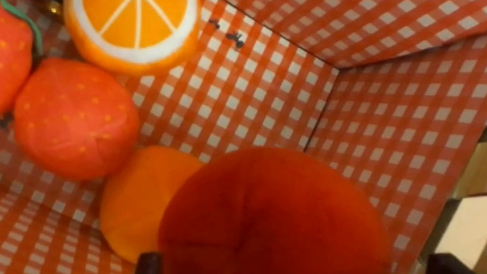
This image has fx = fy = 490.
**Question:** Which is closer to the camera if you compare the orange ball at (140, 187) and the red-checked rectangular basket?
1. the red-checked rectangular basket
2. the orange ball
**Answer:** 2

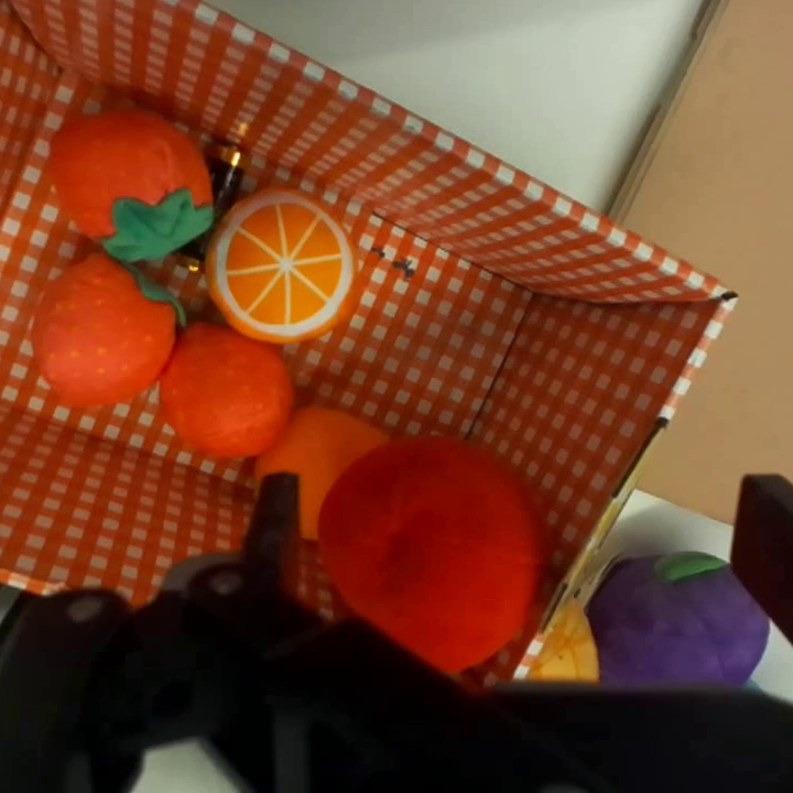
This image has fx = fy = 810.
**Question:** Which is closer to the camera if you compare the round red-orange soft toy at (430, 521) and the purple toy at (680, 626)?
1. the round red-orange soft toy
2. the purple toy
**Answer:** 1

